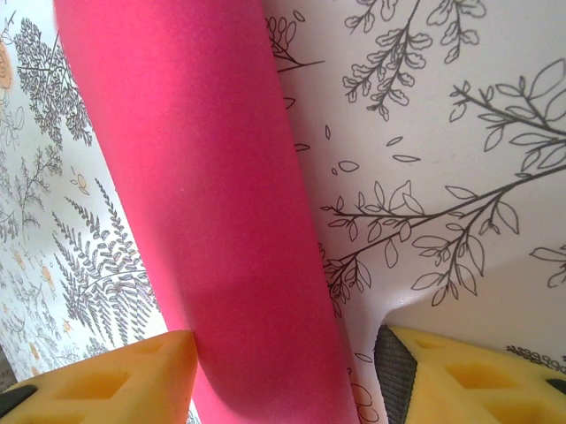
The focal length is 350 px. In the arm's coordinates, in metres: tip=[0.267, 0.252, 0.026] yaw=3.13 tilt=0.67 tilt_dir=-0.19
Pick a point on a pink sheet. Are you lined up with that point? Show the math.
Pink sheet: at (175, 75)
Spot straight below the gripper: (289, 343)
Offset right in the image ≈ -0.018 m
Offset up in the image ≈ 0.068 m
Image right, in the arm's axes = (cos(yaw), sin(yaw)) = (cos(3.13), sin(3.13)) = (-1.000, 0.012)
Image up, in the arm's axes = (-sin(yaw), cos(yaw)) = (-0.012, -1.000)
Move = offset right · image right + offset up · image up = -0.018 · (-1.000, 0.012) + 0.068 · (-0.012, -1.000) = (0.017, -0.068) m
New position = tip + move = (0.267, 0.252) + (0.017, -0.068) = (0.284, 0.184) m
Distance to move = √(0.017² + (-0.068)²) = 0.070 m
Lined up (within 0.02 m)? 0.070 ≥ 0.02, so no
